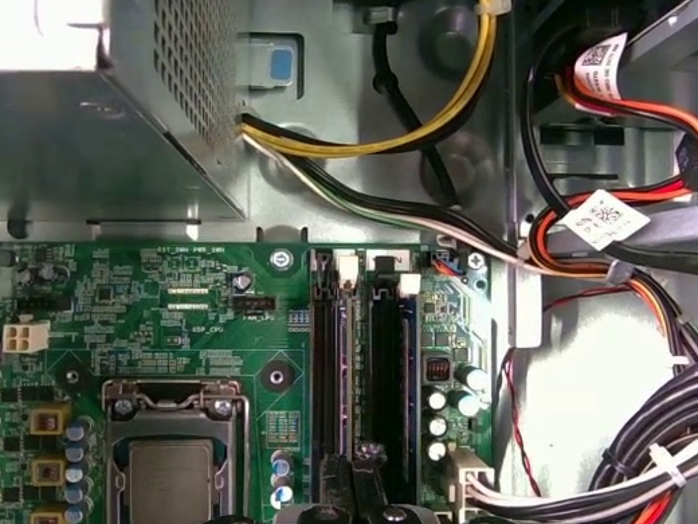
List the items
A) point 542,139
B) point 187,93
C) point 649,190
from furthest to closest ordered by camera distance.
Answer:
point 542,139 > point 649,190 > point 187,93

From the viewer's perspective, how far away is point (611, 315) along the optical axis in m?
0.23

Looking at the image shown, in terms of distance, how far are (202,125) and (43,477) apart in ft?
0.48

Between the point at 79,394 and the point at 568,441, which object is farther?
the point at 568,441

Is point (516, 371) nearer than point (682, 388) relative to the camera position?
No

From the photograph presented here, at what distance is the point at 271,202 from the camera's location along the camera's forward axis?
0.21 meters

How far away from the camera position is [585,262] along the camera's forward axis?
0.621 ft

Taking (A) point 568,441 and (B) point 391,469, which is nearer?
(B) point 391,469

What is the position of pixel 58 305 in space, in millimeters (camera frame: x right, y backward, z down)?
(-107, -188, 16)

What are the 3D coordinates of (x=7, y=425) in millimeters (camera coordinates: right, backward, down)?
(-126, -186, 60)

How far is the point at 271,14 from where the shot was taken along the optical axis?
212 mm

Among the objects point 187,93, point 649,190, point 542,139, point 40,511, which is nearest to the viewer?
point 187,93

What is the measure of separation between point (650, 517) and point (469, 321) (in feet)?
0.27

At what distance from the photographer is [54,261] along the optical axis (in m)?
0.19

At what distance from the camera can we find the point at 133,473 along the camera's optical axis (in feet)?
0.60

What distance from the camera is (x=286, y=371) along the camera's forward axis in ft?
0.65

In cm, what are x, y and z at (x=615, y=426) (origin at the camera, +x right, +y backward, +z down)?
(11.0, -22.4, 6.8)

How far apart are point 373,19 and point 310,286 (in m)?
0.11

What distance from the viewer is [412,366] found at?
0.18m

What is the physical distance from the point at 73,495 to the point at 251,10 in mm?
195

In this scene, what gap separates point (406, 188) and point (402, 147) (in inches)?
1.87

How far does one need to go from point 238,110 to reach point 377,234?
71 millimetres

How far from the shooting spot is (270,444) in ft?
0.64
